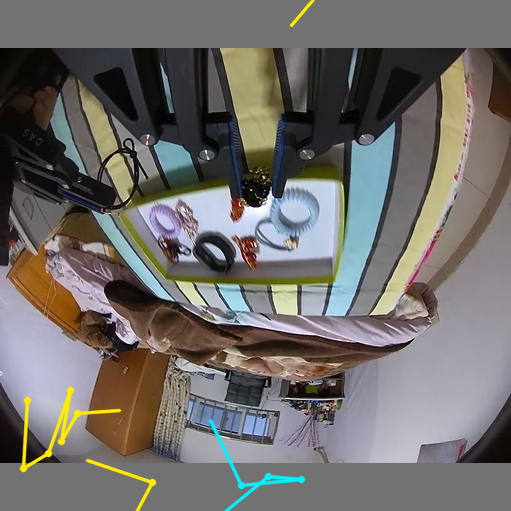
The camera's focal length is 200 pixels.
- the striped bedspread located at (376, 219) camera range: 20 cm
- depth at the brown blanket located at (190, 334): 65 cm
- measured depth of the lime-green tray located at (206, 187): 18 cm
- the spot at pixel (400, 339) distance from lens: 46 cm
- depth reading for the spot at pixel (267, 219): 23 cm
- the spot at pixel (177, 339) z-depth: 65 cm
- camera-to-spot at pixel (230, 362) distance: 92 cm
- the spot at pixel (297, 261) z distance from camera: 27 cm
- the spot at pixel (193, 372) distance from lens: 201 cm
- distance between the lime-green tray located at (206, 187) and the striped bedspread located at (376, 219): 19 cm
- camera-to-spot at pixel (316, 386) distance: 191 cm
